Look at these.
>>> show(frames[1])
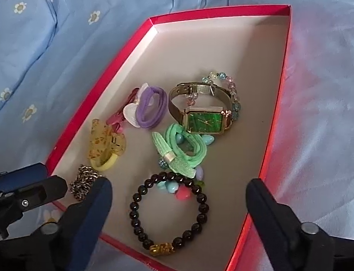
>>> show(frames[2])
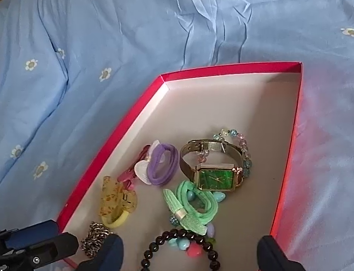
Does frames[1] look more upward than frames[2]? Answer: no
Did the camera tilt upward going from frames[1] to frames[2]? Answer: yes
